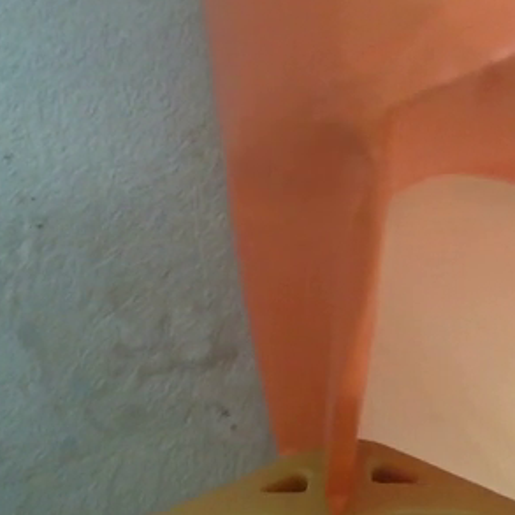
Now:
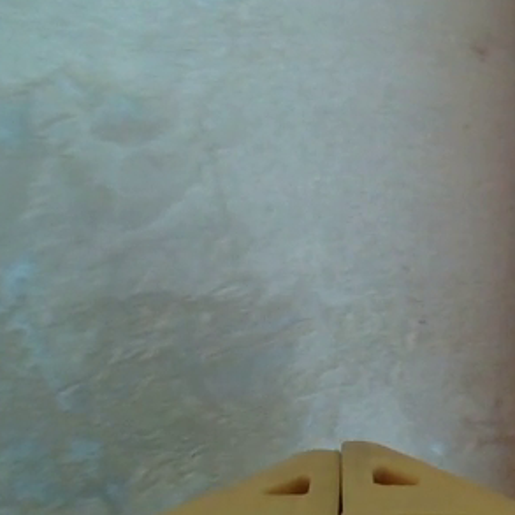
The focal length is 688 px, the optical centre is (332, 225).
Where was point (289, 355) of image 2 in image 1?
out of view
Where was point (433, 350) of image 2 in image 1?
[60, 262]
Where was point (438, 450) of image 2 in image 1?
[80, 393]
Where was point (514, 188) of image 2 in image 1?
[161, 36]
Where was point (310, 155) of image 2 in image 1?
out of view
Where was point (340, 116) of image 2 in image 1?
out of view
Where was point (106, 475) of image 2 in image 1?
out of view
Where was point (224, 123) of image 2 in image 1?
out of view
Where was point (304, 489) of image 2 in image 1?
on the gripper
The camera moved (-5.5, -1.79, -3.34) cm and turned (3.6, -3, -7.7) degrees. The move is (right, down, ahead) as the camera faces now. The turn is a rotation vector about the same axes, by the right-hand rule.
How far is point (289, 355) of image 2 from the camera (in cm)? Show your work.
In image 1: out of view, so can't triangulate
Depth by eye ≈ 12.9 cm
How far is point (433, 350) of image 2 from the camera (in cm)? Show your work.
In image 1: (60, 262)
Lens distortion: small
Without the rotation = (60, 262) rotated by (-3.6, 3, 7.7) degrees = (95, 270)
Disparity in x = 95 − 433 = -338 px
Pixels from centre = 95 − 332 = -237 px
Depth = (focal length × move right − pixels from centre × move ahead) ÷ disparity = (688 × (-5.5) − (-237) × (-3.34)) ÷ (-338) = (-3784 − 791.58) ÷ (-338) = -4575.58 ÷ (-338) = 13.5 cm
